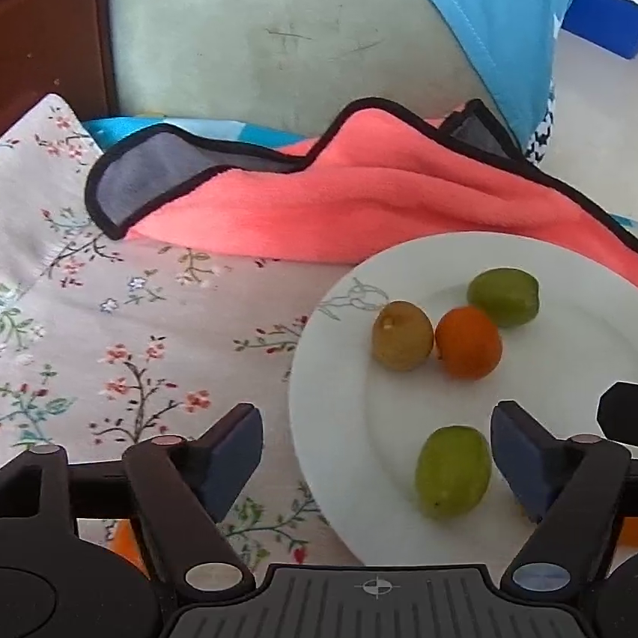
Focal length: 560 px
Cropping away the lower part of the picture bit by bit, which of the green fruit at (451,472) or the brown fruit at (403,337) is the last to remain? the brown fruit
From which side should air be blown at the green fruit at (451,472) to move it toward the photo's middle, right or left? right
